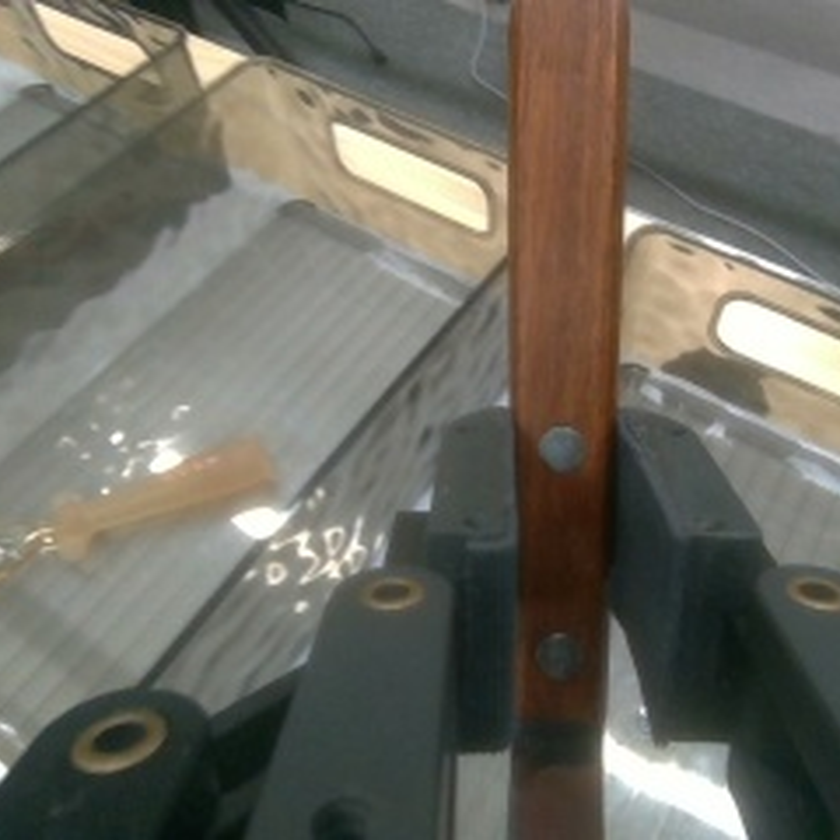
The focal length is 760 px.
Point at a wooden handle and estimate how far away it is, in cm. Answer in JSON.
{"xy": [232, 470], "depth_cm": 28.2}
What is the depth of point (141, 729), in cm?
5.7
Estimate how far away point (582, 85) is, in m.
0.081
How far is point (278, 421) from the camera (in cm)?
30.9
